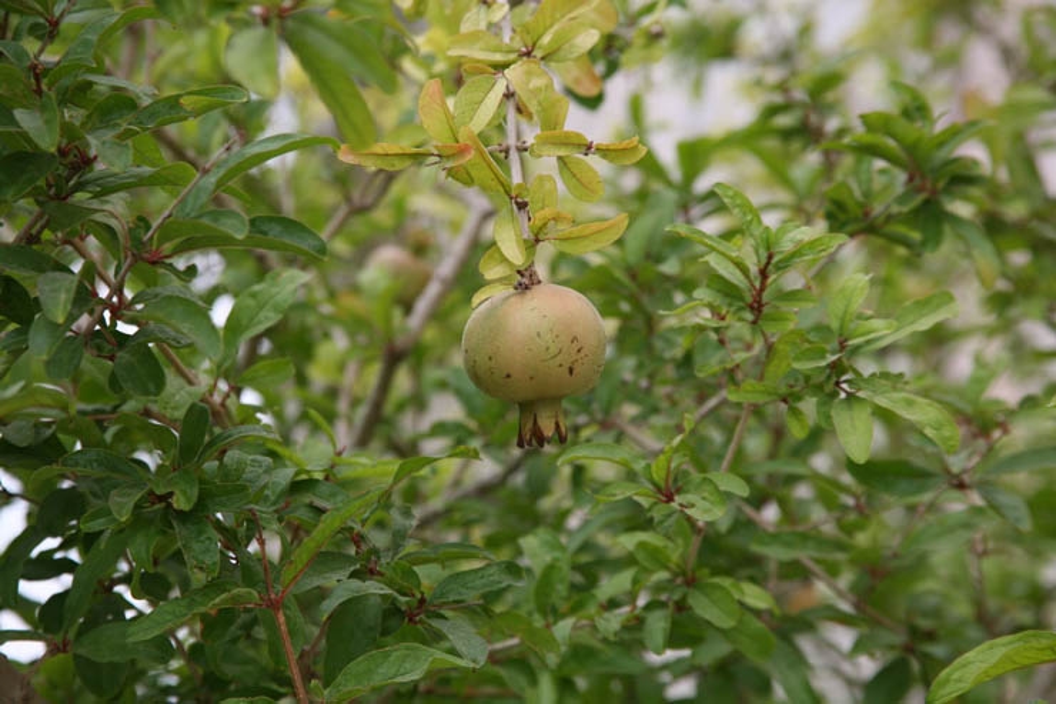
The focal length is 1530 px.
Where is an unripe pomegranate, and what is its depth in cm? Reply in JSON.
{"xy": [535, 354], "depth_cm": 66.5}
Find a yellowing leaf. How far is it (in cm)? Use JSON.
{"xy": [384, 156], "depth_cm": 67.5}
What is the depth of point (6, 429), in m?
0.732
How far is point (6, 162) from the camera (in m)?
0.656
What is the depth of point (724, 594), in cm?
78.8
